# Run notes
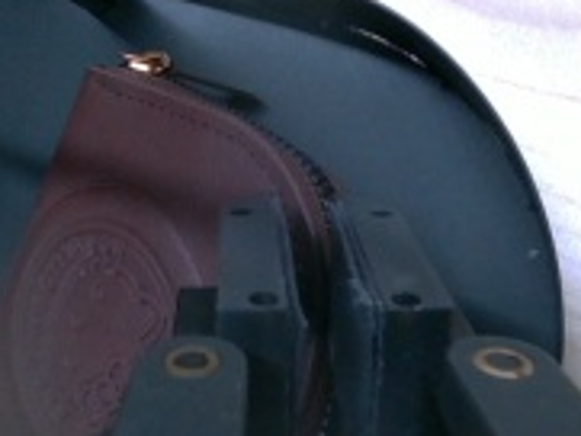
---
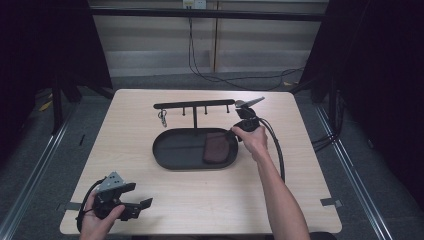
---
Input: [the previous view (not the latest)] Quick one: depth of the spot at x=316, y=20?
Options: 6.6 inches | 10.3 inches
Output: 6.6 inches
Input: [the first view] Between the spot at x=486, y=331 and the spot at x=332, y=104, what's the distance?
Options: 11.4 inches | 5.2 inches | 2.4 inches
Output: 2.4 inches
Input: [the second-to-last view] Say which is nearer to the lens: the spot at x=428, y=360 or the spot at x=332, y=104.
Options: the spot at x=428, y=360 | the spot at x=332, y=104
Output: the spot at x=428, y=360
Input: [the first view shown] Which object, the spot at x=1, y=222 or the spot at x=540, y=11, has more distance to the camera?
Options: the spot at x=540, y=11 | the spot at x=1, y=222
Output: the spot at x=1, y=222
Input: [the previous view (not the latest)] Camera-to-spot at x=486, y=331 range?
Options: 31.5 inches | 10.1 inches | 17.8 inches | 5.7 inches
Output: 5.7 inches
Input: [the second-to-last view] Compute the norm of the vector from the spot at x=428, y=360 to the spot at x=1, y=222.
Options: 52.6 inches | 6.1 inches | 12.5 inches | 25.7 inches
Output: 6.1 inches
